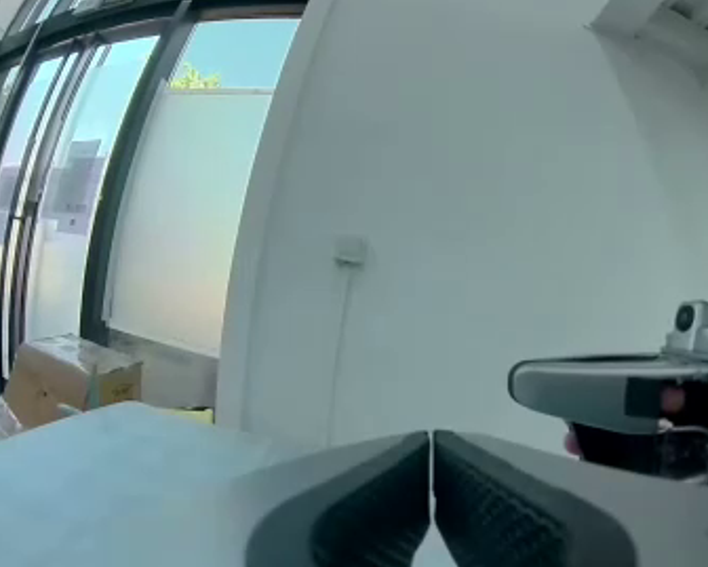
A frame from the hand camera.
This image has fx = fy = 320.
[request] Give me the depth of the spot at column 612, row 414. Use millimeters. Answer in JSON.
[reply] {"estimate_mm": 116}
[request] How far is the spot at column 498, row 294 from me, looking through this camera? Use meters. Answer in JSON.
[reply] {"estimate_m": 0.945}
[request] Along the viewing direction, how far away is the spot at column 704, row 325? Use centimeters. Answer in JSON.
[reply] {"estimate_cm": 11.6}
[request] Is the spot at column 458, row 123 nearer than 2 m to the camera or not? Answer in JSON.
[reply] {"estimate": true}
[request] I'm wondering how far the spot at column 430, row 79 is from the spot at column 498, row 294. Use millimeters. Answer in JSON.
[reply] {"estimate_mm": 815}
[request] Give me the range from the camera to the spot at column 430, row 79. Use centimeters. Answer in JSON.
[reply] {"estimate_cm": 101.6}
